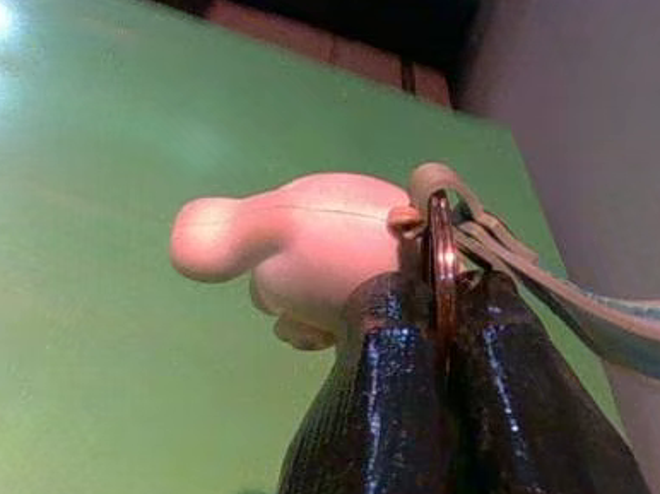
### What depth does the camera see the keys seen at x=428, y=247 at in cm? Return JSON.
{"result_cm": 10}

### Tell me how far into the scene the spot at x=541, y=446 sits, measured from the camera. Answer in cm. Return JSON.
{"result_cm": 6}

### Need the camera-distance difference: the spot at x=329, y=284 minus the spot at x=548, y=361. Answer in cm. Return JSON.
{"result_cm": 4}

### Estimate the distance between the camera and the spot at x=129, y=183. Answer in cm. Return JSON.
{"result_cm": 34}

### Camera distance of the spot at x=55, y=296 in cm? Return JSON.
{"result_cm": 27}

